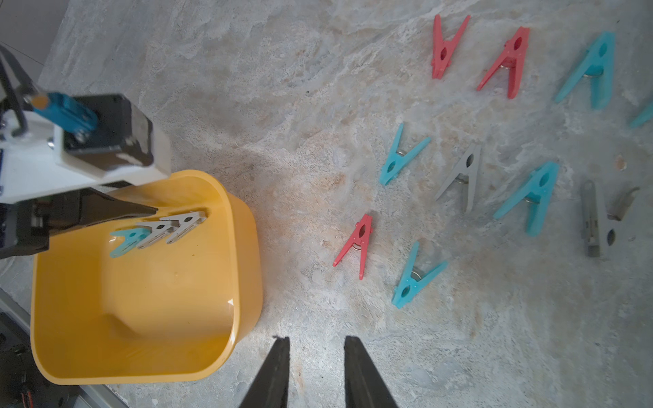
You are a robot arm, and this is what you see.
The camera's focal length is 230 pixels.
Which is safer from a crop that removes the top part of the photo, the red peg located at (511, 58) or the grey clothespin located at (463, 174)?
The grey clothespin.

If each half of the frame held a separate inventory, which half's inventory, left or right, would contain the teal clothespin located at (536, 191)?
Right.

